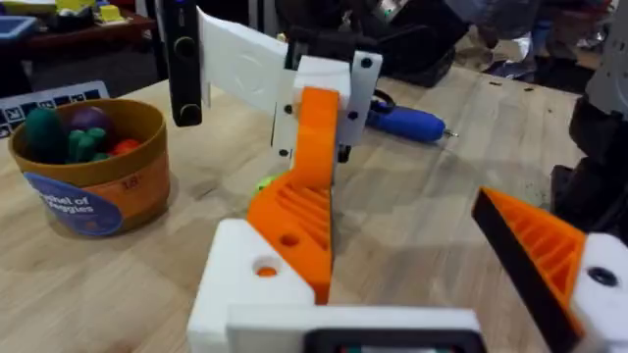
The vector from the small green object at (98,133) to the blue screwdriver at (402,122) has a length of 41.9 centimetres.
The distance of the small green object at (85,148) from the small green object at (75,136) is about 1.6 centimetres.
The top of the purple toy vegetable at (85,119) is 10.0 centimetres above the work surface.
